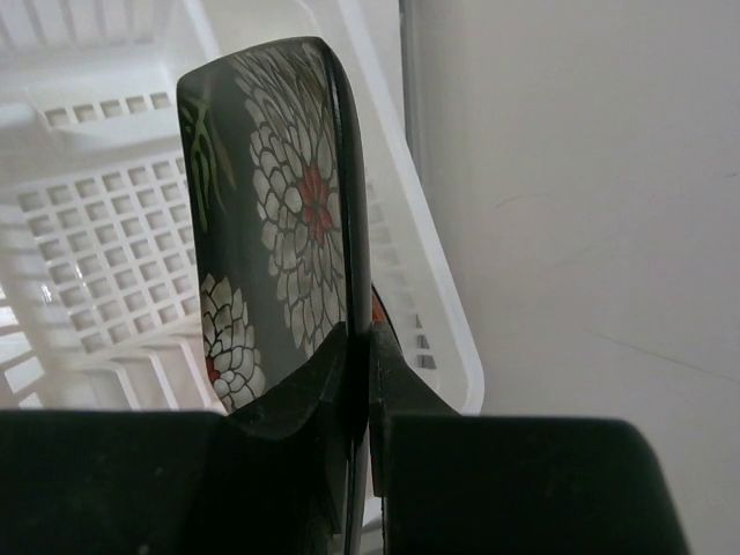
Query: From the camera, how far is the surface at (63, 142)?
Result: 334mm
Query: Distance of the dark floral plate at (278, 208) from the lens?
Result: 190mm
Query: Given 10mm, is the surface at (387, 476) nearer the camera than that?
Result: no
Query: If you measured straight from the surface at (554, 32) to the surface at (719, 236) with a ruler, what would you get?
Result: 232mm
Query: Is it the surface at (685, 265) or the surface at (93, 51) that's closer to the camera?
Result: the surface at (685, 265)
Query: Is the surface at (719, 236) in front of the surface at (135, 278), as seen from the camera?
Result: yes
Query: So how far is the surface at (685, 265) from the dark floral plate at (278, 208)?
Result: 278mm
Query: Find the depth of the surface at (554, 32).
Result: 403mm
